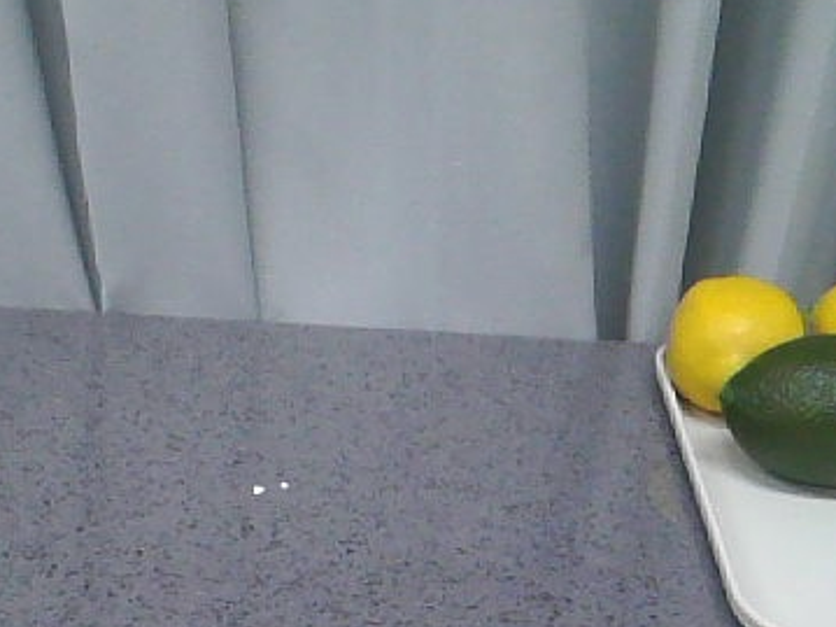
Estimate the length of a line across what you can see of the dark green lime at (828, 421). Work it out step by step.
Physical span ≈ 6.2 cm
Opposite edges: (823, 485), (835, 336)
Span in pixels = √((835 − 823)² + (485 − 336)²) = 149 px
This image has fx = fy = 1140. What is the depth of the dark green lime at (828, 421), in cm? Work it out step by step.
Distance = focal length × physical span / span in pixels = 1140 × 6.2 / 149 = 47.4 cm
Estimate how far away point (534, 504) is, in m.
0.49
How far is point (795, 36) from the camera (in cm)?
58.6
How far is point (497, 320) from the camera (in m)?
0.64
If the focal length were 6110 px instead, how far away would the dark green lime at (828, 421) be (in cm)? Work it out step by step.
Distance = focal length × physical span / span in pixels = 6110 × 6.2 / 149 = 254.2 cm
